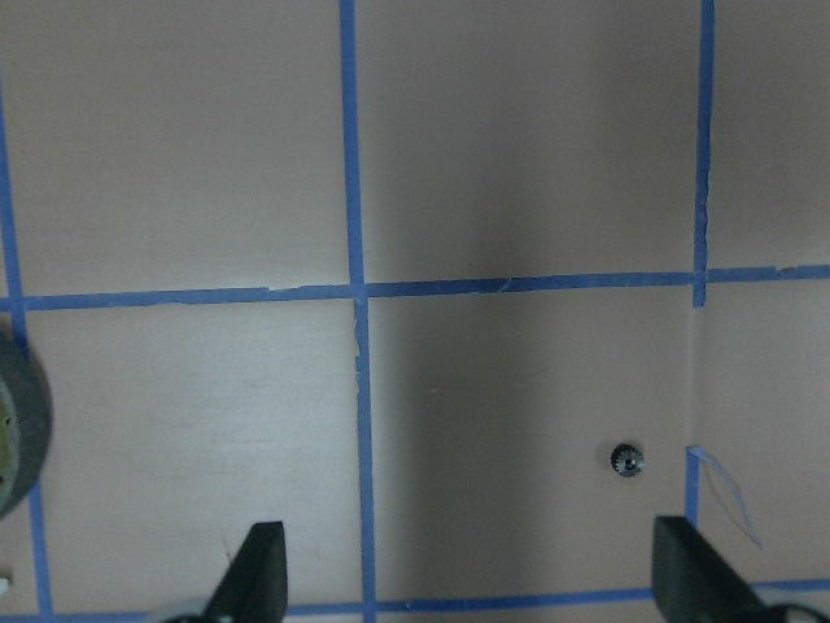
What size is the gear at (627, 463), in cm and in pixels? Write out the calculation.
True size ~ 2.4 cm
Edges: (627, 444), (627, 476)
Size in pixels = 476 - 444 = 32 px
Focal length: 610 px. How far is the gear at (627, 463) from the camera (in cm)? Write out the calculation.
Depth = focal length * true size / size in pixels = 610 * 2.4 / 32 = 45.8 cm
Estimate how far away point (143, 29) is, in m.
0.395
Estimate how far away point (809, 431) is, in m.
0.454
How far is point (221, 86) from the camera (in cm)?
40.2
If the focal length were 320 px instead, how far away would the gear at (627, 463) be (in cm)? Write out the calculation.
Depth = focal length * true size / size in pixels = 320 * 2.4 / 32 = 24.0 cm
